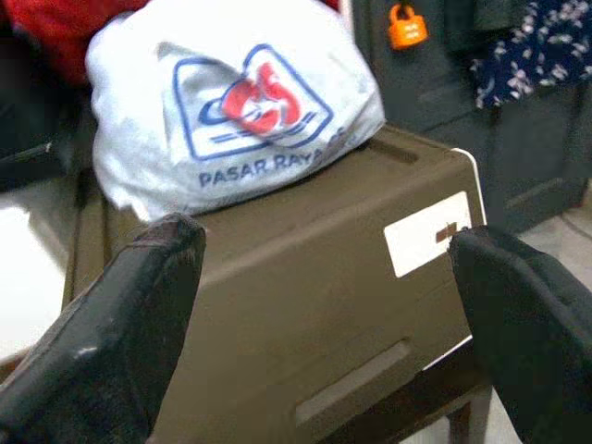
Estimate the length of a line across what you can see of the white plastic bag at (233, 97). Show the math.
Real size: about 30.9 cm
Endpoints: (97, 118), (372, 76)
Apparent size = sqrt((372 - 97)^2 + (118 - 76)^2) = 278 px
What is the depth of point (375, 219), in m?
0.33
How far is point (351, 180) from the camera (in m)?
0.40
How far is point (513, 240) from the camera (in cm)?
8.3
